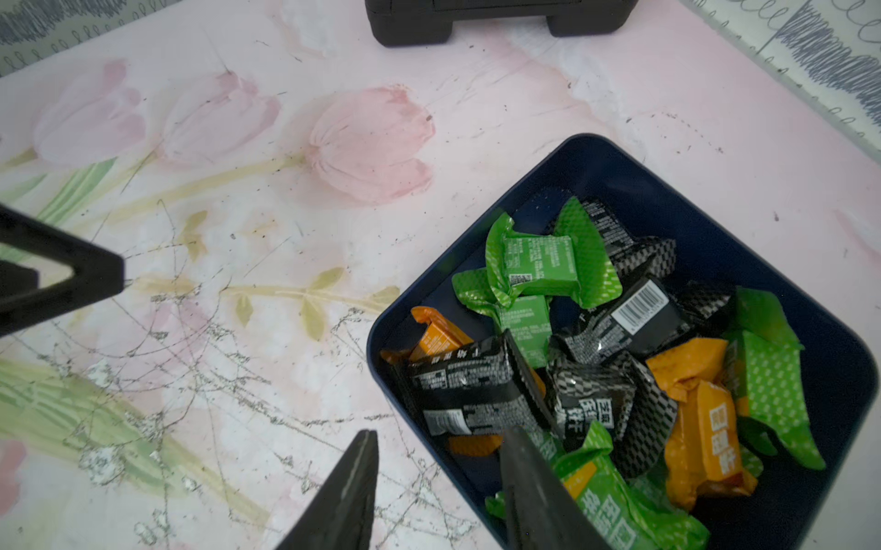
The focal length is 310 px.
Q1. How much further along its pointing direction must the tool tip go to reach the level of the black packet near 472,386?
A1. about 1.9 inches

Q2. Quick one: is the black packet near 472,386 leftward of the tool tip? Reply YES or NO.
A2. NO

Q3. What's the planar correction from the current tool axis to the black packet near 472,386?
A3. 0.7 inches right, 1.1 inches down

